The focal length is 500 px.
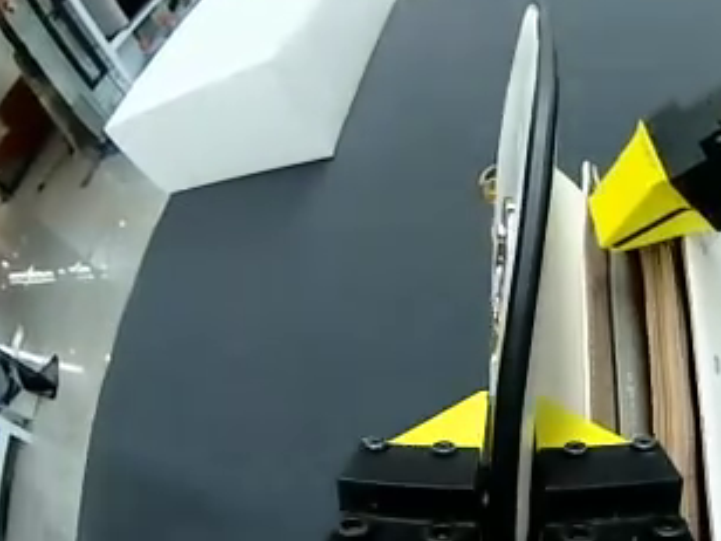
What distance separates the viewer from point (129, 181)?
280.6cm

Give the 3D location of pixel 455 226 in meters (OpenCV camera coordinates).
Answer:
(0.082, -0.039, 0.424)

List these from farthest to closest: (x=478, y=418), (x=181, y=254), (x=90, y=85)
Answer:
(x=90, y=85)
(x=181, y=254)
(x=478, y=418)

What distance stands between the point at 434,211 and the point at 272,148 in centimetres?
23.1

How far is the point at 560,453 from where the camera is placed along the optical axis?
0.282ft

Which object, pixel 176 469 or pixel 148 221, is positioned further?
pixel 148 221

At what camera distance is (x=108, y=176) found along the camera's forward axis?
9.971 feet

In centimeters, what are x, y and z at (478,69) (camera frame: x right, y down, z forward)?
(12.9, -23.4, 53.0)

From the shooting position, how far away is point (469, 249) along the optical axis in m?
0.405

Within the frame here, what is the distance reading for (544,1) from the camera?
1.826ft

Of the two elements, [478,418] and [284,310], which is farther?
[284,310]

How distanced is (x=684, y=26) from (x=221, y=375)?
2.041ft

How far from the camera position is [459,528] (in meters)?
0.077

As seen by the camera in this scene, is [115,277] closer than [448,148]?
No

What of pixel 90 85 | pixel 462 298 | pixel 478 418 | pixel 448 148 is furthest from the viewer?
pixel 90 85

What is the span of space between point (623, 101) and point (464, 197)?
18.4 centimetres

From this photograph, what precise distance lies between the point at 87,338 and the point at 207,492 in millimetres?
2169

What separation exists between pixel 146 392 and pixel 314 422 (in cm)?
23.8

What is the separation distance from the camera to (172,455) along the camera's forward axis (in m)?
0.447

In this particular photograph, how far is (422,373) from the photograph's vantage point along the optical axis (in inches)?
14.45

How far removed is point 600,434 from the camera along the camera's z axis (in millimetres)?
90

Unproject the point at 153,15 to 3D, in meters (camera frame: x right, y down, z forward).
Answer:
(-1.699, -1.792, 3.167)

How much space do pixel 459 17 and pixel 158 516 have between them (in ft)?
2.309
